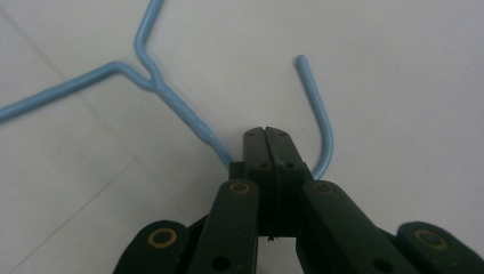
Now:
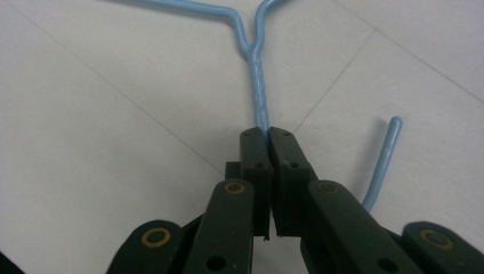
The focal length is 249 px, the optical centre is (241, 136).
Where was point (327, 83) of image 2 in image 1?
[76, 206]
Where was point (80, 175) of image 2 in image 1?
out of view
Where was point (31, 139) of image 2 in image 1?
out of view
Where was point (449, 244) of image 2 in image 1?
on the gripper
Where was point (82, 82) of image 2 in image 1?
out of view
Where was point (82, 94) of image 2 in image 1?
out of view
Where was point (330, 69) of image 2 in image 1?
[82, 192]
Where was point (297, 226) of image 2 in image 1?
on the gripper
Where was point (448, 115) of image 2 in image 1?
hidden
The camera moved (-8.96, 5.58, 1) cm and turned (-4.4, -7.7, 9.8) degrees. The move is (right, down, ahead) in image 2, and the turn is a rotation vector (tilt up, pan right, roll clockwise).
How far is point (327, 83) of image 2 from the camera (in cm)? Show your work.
In image 1: (76, 206)
Lens distortion: small
With the camera's turn undone = (76, 206) rotated by (4.4, 7.7, -9.8) degrees = (134, 203)
Shift in x = 134 - 327 = -193 px
Pixels from centre = 134 - 241 = -107 px
Depth = (focal length × move right - pixels from centre × move ahead) / shift = (249 × (-8.96) - (-107) × 1) / (-193) = (-2231.04 - (-107)) / (-193) = -2124.04 / (-193) = 11.0 cm
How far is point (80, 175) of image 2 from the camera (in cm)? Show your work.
In image 1: out of view, so can't triangulate
Depth by eye ≈ 12.5 cm
